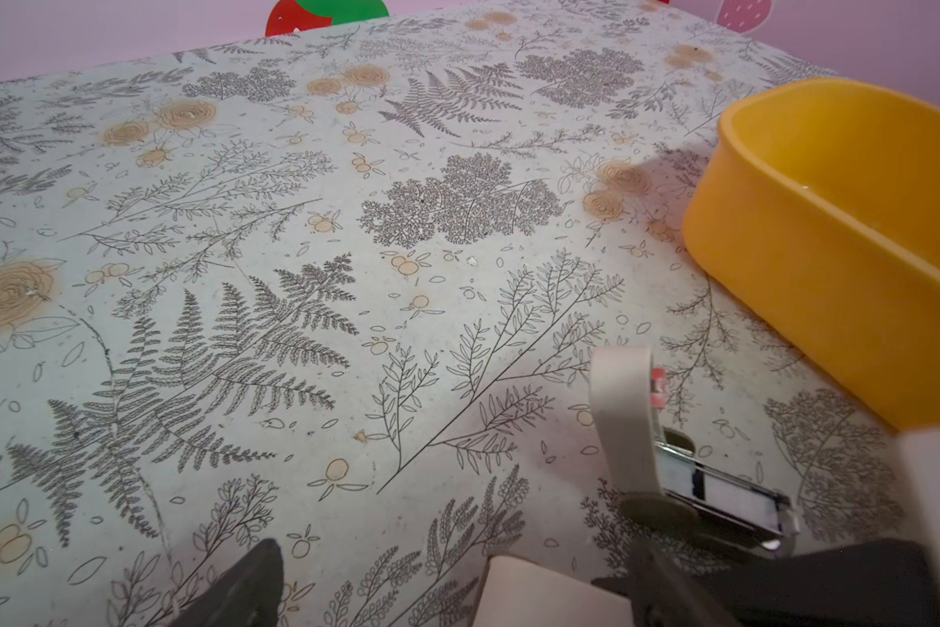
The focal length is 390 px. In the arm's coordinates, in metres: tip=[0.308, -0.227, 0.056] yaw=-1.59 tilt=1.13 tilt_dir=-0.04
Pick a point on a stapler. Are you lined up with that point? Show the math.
Stapler: at (717, 496)
Going straight down, the gripper lands at: (450, 591)
Offset right in the image: about 0.097 m
Offset up in the image: about 0.025 m
Image right, in the arm's axes = (cos(yaw), sin(yaw)) = (cos(-1.59), sin(-1.59)) = (-0.019, -1.000)
Image up, in the arm's axes = (-sin(yaw), cos(yaw)) = (1.000, -0.019)
Move = offset right * image right + offset up * image up = 0.097 * (-0.019, -1.000) + 0.025 * (1.000, -0.019) = (0.023, -0.097) m
Target = tip + move = (0.308, -0.227) + (0.023, -0.097) = (0.331, -0.324) m
Distance to move = sqrt(0.023^2 + (-0.097)^2) = 0.100 m
Lined up (within 0.02 m)? 0.100 >= 0.02, so no
